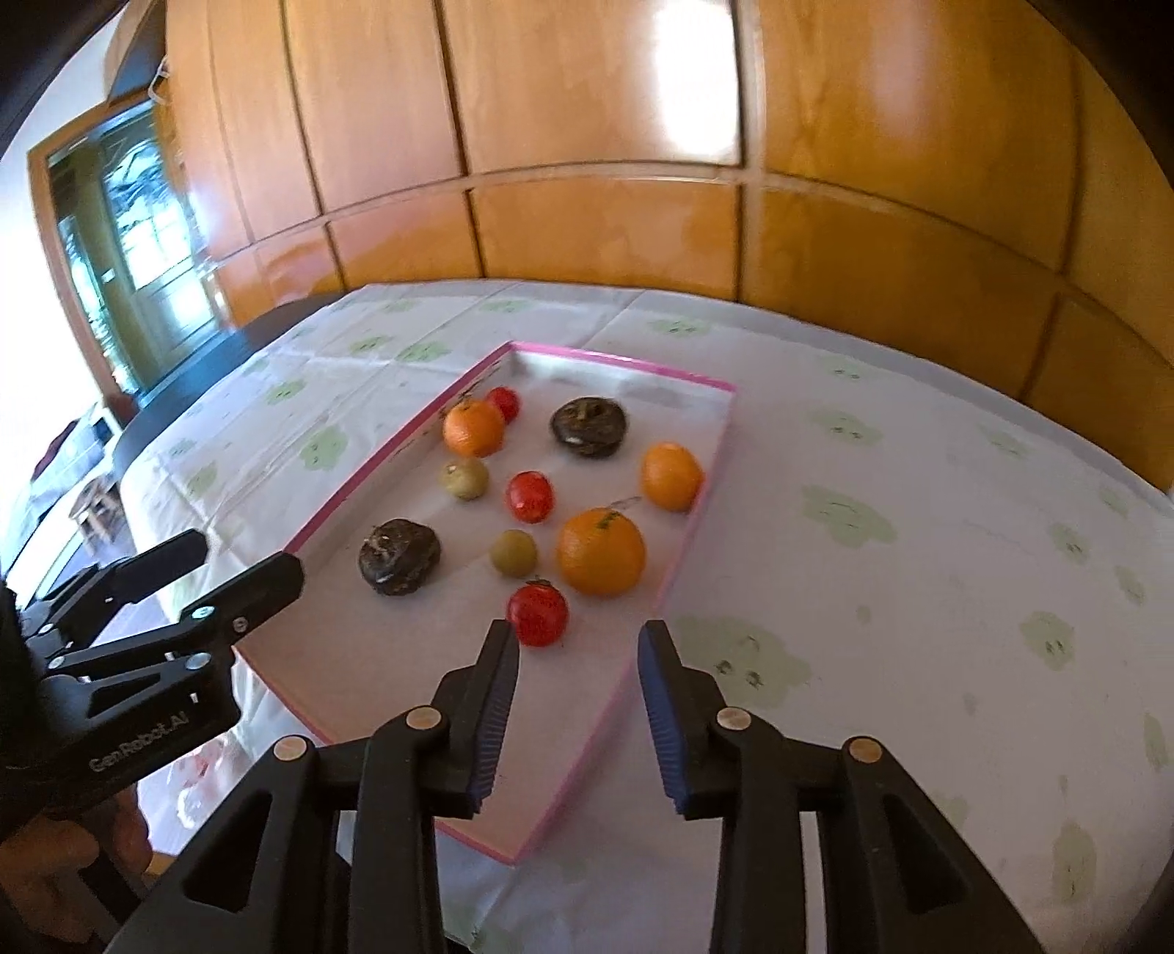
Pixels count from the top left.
(1) Down or up: in the picture, where is the tray @ (348,657) compared with the smaller orange @ (670,472)?
[A] up [B] down
Solution: [B] down
(2) Looking at this image, is the red tomato @ (536,610) placed to the right or the left of the tray @ (348,657)?
[A] right [B] left
Solution: [A] right
(3) If you use the dark wrinkled fruit @ (401,551) as a reference, is the smaller orange @ (670,472) on the left or the right in the photo?
[A] left [B] right
Solution: [B] right
(4) Does the smaller orange @ (670,472) have a width larger than 6 centimeters?
[A] No [B] Yes
Solution: [A] No
